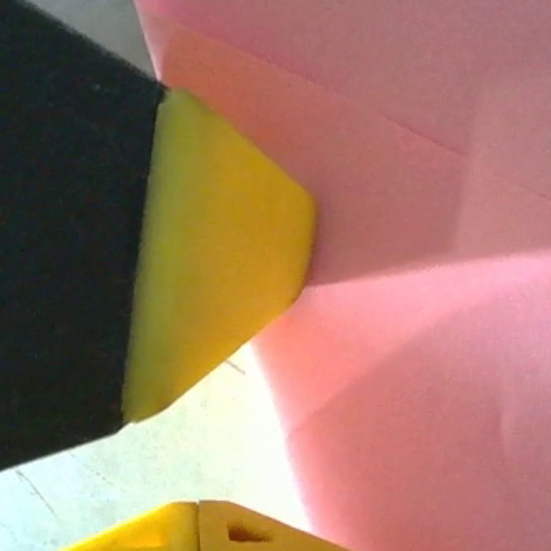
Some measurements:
To face the pink paper sheet at pixel <501, 363> head-on, the hand should translate 38 millimetres to the right and 27 millimetres up.
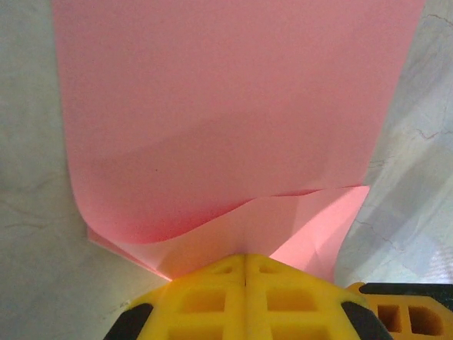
To face the pink paper at pixel <221, 90> head-on, the hand should translate 5 millimetres to the left and 56 millimetres up.
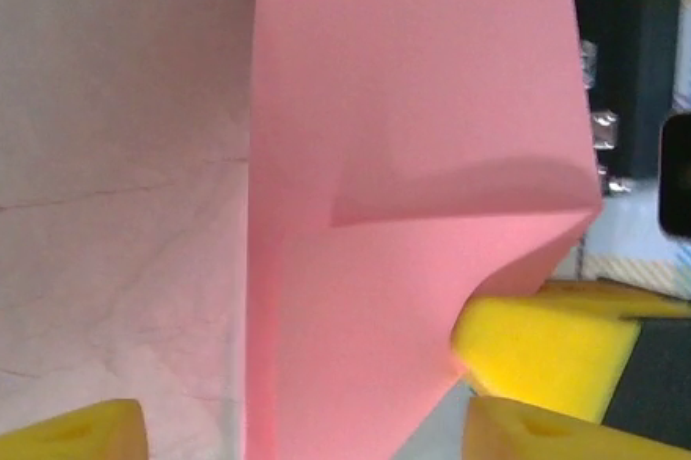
To face the paper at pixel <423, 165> head-on, the hand should translate 31 millimetres to the right and 12 millimetres up.
